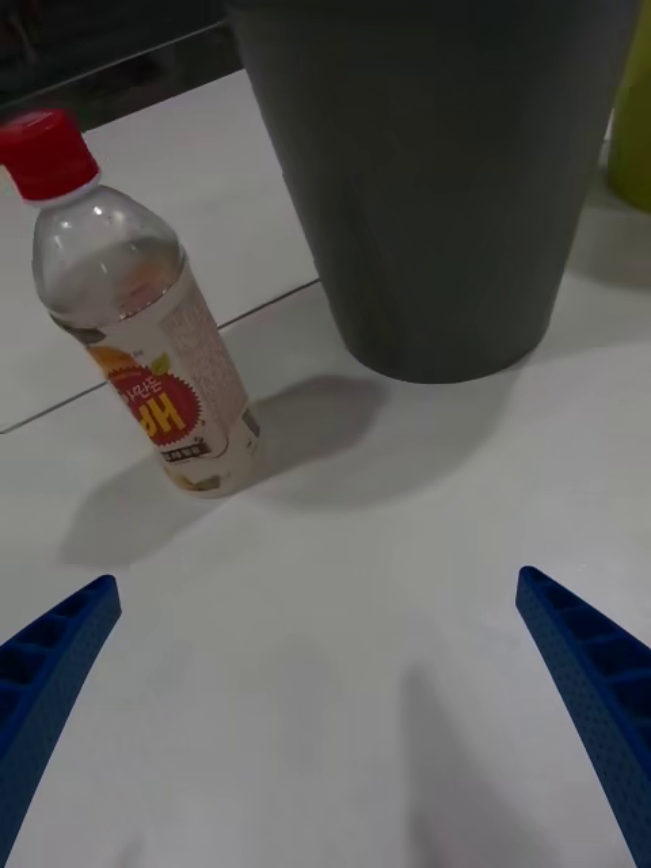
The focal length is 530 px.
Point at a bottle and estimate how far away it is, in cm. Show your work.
Location: (143, 312)
Endpoints: (76, 339), (187, 256)
Span in the image = √((187 - 76)² + (339 - 256)²) = 139 px
Real span ≈ 6.2 cm
Distance from the camera = focal length × real span / span in the image = 530 × 6.2 / 139 = 23.6 cm
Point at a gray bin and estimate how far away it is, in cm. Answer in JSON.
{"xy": [433, 175], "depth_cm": 23.3}
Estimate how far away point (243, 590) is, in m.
0.29
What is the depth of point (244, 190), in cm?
57.7
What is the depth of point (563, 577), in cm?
26.1
